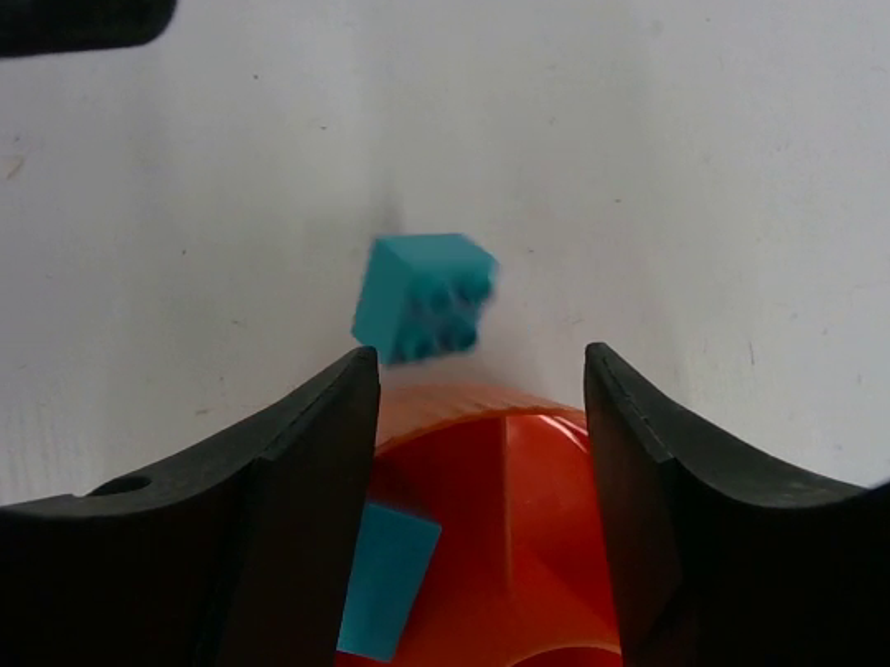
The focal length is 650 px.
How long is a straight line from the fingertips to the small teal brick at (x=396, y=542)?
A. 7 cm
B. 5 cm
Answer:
B.
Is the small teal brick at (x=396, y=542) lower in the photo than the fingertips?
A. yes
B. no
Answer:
A.
